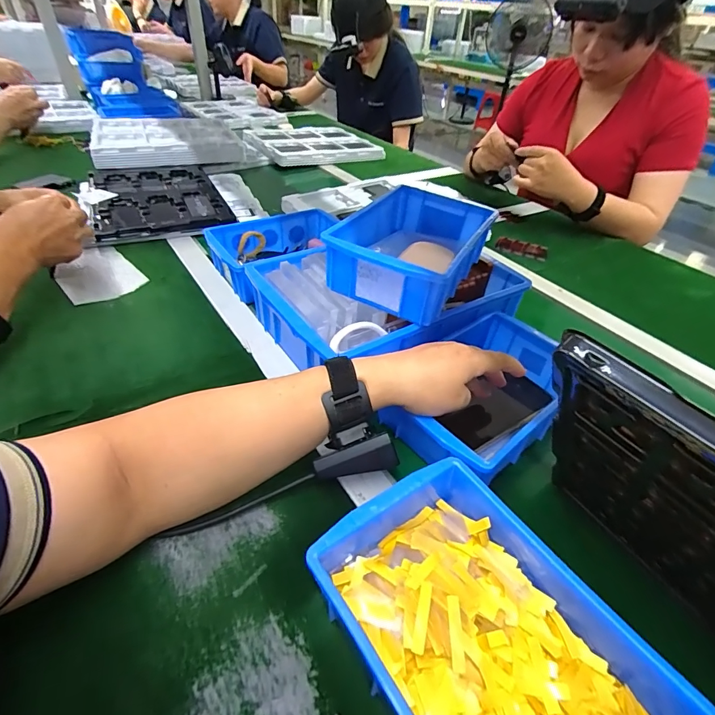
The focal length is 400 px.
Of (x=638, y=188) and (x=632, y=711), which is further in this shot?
(x=638, y=188)

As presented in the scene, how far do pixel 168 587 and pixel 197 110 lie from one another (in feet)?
5.325

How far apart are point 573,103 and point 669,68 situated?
0.160 meters

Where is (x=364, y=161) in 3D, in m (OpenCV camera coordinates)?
(0.018, -0.545, 1.115)

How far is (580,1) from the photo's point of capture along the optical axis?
0.633m

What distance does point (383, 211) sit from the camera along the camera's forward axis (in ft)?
1.571

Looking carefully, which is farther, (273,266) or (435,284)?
(273,266)

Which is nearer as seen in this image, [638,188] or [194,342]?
[194,342]

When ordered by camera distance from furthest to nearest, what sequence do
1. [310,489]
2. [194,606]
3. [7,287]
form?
[7,287]
[310,489]
[194,606]

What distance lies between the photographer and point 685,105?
0.756m

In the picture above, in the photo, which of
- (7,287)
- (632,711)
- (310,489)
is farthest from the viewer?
(7,287)

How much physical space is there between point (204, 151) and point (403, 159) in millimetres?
552

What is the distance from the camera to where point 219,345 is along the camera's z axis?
486 millimetres

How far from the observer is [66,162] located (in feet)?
3.499

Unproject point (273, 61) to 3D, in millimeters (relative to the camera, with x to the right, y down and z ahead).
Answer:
(-436, -1540, 2089)

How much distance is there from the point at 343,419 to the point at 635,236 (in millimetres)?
808

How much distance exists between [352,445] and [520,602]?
154mm

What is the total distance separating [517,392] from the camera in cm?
44.3

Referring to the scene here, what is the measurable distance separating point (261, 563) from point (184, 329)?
32.0 centimetres

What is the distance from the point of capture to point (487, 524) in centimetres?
28.5

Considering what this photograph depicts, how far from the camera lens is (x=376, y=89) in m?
1.547

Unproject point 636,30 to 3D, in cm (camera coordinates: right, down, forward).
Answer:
(47.3, -55.4, 68.1)

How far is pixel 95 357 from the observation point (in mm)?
458
